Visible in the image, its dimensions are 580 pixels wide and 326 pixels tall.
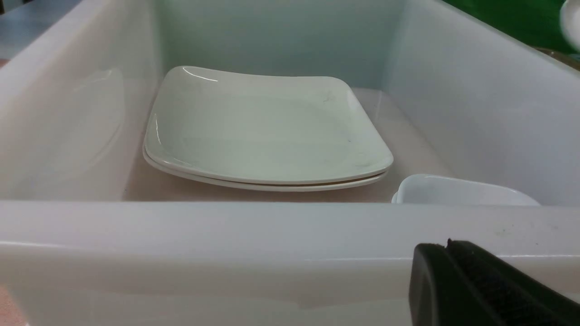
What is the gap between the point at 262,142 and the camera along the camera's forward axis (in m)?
0.421

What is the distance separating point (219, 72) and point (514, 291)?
0.480 metres

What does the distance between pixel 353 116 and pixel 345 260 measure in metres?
0.363

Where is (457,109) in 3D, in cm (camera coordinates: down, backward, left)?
(-6.4, -44.7, -18.1)

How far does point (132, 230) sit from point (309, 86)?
42.7 cm

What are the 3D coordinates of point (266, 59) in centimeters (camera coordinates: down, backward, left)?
(-15.8, -59.6, 3.7)

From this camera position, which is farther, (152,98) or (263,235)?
(152,98)

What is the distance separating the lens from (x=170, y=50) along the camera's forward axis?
57.1 centimetres

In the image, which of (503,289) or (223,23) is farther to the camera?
(223,23)

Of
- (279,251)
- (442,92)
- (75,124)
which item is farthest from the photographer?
(442,92)

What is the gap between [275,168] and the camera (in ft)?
1.257

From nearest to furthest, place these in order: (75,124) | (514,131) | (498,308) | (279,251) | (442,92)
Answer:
(498,308) → (279,251) → (75,124) → (514,131) → (442,92)

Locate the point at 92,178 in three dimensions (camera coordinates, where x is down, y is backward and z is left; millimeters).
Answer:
(7, -287, 139)

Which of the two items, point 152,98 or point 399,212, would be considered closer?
point 399,212

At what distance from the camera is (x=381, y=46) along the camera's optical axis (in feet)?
1.965

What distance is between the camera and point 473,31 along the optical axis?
0.435 metres

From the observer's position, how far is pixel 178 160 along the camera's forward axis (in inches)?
13.98

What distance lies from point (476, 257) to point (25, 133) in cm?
21.0

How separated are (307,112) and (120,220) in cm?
36.7

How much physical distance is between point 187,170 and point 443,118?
0.977 ft

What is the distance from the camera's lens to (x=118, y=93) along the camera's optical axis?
35.2 cm

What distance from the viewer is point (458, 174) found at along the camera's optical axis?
0.437m

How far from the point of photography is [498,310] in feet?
0.292
